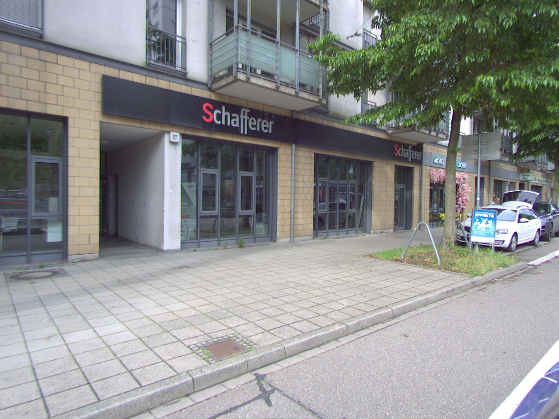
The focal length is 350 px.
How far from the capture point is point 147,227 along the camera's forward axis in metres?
9.57

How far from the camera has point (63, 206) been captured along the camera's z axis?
7.48 m

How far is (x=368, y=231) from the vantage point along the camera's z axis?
14881 millimetres

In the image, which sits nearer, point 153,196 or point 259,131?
point 153,196

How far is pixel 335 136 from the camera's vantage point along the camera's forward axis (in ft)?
41.4

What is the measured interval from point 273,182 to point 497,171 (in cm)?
1989

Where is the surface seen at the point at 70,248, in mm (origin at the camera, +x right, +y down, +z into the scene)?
(-4430, 790, 7280)

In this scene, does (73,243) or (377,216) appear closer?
(73,243)

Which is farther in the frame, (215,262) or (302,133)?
(302,133)

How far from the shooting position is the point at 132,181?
1049cm

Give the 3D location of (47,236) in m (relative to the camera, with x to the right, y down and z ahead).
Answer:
(-4.99, 0.57, 7.39)

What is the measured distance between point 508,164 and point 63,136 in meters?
28.2

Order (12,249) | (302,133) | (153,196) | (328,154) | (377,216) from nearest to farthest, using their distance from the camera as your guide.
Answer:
(12,249)
(153,196)
(302,133)
(328,154)
(377,216)

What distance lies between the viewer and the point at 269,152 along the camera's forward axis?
11.4m

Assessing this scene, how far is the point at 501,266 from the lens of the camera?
8.10 metres

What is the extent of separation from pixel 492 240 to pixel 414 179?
7617mm

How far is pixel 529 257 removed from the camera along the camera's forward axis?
10.5m

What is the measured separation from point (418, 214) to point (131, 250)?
13416 millimetres

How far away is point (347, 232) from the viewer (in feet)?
46.3

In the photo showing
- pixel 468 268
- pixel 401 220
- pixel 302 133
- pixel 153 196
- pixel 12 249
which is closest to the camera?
pixel 12 249

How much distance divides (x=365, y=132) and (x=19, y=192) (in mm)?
11601

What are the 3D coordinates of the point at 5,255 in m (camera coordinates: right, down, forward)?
(-5.47, 0.89, 6.85)

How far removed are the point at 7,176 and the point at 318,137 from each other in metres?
9.11
